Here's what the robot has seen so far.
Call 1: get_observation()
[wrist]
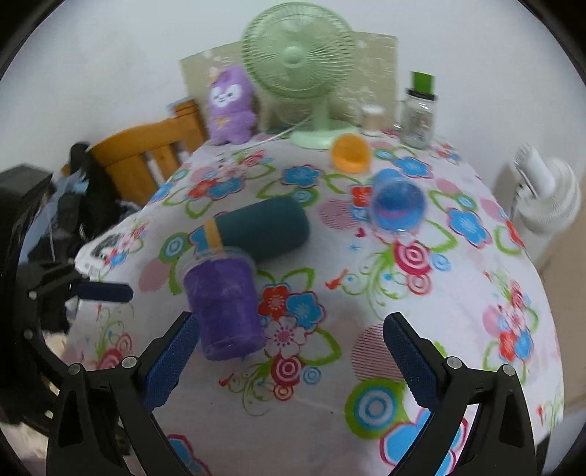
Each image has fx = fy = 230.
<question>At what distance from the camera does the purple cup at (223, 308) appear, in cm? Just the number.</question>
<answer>16</answer>
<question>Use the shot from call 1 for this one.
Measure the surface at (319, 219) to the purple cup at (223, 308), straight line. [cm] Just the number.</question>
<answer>19</answer>
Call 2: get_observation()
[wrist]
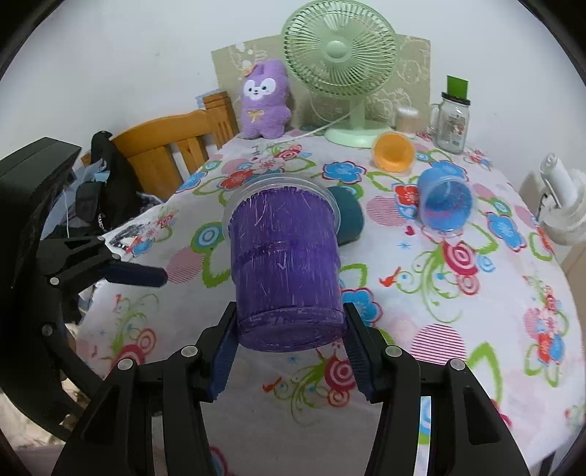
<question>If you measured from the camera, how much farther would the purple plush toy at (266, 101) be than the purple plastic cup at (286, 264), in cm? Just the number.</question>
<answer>37</answer>
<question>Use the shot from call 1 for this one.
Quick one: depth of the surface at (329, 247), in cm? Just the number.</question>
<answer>27</answer>
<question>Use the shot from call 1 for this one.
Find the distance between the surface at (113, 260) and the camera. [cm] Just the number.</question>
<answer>30</answer>
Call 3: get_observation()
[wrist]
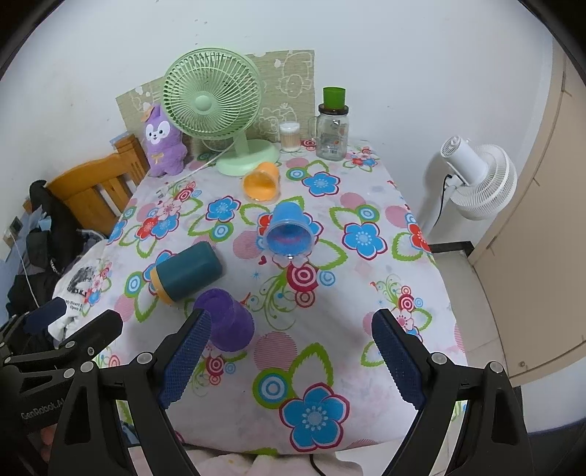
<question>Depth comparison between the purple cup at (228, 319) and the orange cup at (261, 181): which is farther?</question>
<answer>orange cup</answer>
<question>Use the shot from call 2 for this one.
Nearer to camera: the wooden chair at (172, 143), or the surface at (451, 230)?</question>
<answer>surface at (451, 230)</answer>
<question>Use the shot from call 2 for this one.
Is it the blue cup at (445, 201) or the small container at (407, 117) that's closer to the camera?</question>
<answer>blue cup</answer>
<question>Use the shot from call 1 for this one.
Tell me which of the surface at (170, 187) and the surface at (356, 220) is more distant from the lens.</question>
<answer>surface at (170, 187)</answer>
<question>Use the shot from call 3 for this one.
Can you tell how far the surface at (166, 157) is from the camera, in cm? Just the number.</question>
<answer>53</answer>
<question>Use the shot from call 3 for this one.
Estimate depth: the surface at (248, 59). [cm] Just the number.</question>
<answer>29</answer>
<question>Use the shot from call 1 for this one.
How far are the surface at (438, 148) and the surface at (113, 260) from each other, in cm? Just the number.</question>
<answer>75</answer>
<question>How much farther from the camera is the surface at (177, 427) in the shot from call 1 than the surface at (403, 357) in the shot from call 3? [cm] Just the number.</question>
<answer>7</answer>
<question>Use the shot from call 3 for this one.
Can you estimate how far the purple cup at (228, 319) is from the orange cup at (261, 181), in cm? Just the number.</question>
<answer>31</answer>
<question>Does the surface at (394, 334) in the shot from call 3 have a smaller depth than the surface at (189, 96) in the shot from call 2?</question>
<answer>Yep.</answer>
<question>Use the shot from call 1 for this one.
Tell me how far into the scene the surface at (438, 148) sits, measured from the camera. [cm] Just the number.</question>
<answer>44</answer>
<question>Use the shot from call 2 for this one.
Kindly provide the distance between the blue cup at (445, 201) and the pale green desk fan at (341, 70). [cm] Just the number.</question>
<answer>28</answer>
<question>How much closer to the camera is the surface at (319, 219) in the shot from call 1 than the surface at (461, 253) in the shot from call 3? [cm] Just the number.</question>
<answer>89</answer>
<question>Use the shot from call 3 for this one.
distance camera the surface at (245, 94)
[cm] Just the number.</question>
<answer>34</answer>
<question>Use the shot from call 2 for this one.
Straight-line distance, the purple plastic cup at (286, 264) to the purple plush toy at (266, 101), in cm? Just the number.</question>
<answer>53</answer>
